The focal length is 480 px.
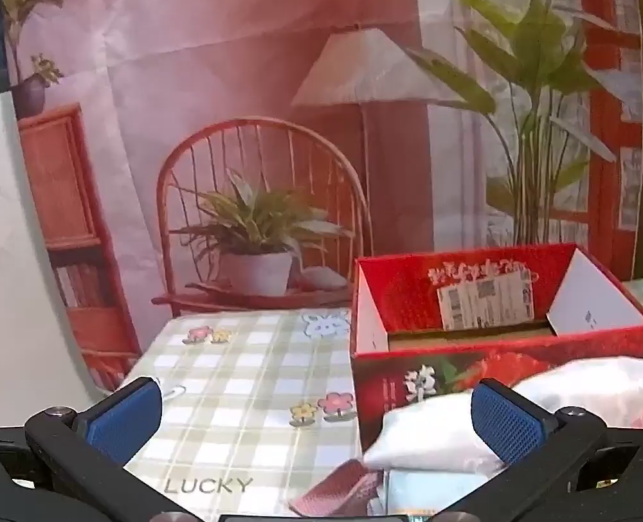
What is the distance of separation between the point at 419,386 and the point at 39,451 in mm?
370

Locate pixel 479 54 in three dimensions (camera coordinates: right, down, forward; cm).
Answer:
(24.8, -32.5, 67.0)

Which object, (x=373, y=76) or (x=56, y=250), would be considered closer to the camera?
(x=373, y=76)

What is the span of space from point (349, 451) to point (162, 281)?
61.4 cm

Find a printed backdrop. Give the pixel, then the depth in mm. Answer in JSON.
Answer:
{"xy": [292, 60], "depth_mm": 731}

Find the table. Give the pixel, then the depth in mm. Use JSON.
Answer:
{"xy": [247, 388], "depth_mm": 581}

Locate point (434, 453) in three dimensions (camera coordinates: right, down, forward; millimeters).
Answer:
(89, 151, 346)

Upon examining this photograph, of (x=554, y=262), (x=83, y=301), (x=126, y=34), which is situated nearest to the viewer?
(x=554, y=262)

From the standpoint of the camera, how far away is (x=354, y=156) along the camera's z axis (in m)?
0.775

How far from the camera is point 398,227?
2.649 feet

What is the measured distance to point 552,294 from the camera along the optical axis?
1.931 feet

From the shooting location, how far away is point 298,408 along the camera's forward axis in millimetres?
535

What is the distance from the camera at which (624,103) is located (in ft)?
2.106

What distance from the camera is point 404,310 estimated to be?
0.618 m

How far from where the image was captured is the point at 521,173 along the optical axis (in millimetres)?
728

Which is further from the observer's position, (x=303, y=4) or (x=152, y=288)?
(x=152, y=288)

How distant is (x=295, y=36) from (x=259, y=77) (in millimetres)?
92

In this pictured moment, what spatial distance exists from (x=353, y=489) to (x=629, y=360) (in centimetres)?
26.2

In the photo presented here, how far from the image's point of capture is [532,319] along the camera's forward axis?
602mm

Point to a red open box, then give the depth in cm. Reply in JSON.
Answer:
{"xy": [504, 350], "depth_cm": 38.7}
